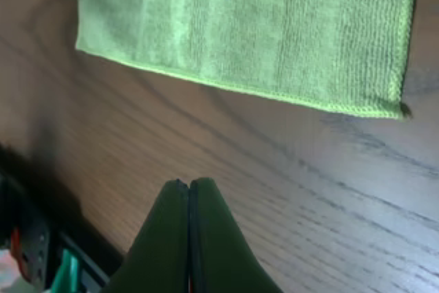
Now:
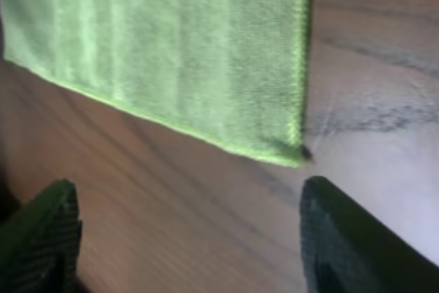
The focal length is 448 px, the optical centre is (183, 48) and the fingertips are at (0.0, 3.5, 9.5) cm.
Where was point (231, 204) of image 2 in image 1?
[319, 163]
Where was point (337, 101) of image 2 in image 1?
out of view
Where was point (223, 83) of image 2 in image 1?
[329, 49]
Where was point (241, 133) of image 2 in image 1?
[345, 91]
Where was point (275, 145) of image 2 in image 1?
[377, 100]
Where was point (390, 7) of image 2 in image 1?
out of view
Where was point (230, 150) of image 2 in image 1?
[328, 109]
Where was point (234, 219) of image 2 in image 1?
[321, 178]
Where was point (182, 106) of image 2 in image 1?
[279, 75]
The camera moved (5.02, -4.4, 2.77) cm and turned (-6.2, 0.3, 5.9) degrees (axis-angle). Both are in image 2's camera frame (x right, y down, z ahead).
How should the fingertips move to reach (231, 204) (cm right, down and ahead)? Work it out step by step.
Match in image 1: (319, 163)
Lens distortion: small
Corrected for the turn = (319, 163) rotated by (6.2, -0.3, -5.9) degrees = (322, 98)
Parallax in y = 98 - 204 = -106 px
Pixels from centre = 98 - 48 = 50 px
Depth = (focal length * move down - pixels from centre * move ahead) / parallax = (448 * (-4.4) - 50 * 2.77) / (-106) = (-1971.2 - 138.5) / (-106) = -2109.7 / (-106) = 19.9 cm
Right of the camera = (x - centre x) * depth / focal length = (231 - 183) * 19.9 / 448 = 2.1 cm
Down from the camera = (y - centre y) * depth / focal length = (204 - 48) * 19.9 / 448 = 6.9 cm
Offset = (right, down, depth) - fingertips = (2.1, 6.9, 19.9) - (0.0, 3.5, 9.5) = (2.1, 3.4, 10.4) cm
Between the fingers? no
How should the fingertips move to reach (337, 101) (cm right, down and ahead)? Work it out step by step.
Match in image 1: out of view, so can't triangulate
Estimated depth ~ 15.3 cm
Right of the camera = (x - centre x) * depth / focal length = (337 - 183) * 15.3 / 448 = 5.3 cm
Down from the camera = (y - centre y) * depth / focal length = (101 - 48) * 15.3 / 448 = 1.8 cm
Offset = (right, down, depth) - fingertips = (5.3, 1.8, 15.3) - (0.0, 3.5, 9.5) = (5.3, -1.7, 5.8) cm
Between the fingers? no
